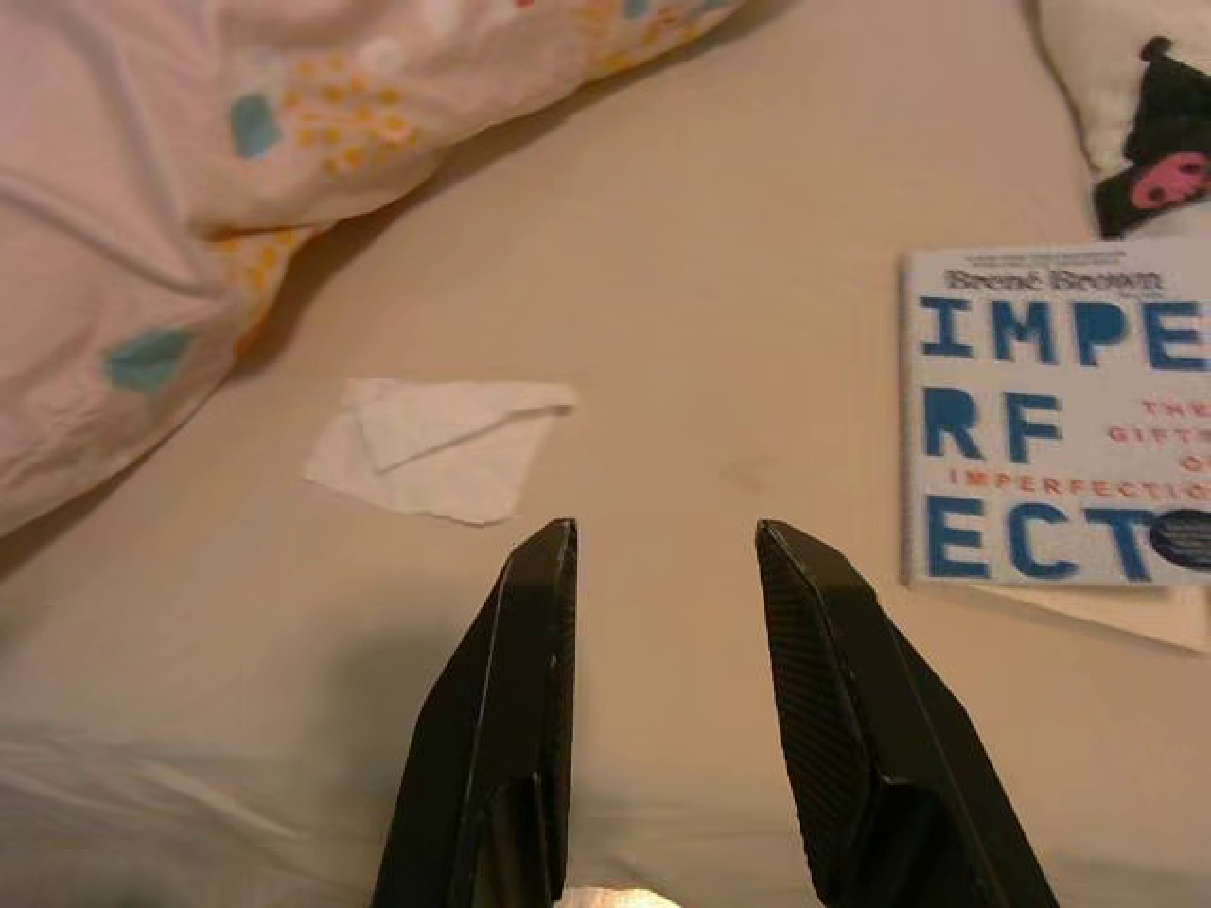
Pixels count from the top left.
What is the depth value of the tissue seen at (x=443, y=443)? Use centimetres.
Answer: Approximately 35 centimetres.
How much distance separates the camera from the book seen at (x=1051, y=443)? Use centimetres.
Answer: Approximately 34 centimetres.
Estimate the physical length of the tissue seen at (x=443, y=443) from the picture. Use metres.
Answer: Approximately 0.10 metres.
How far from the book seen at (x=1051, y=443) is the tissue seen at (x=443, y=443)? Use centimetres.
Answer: Approximately 27 centimetres.
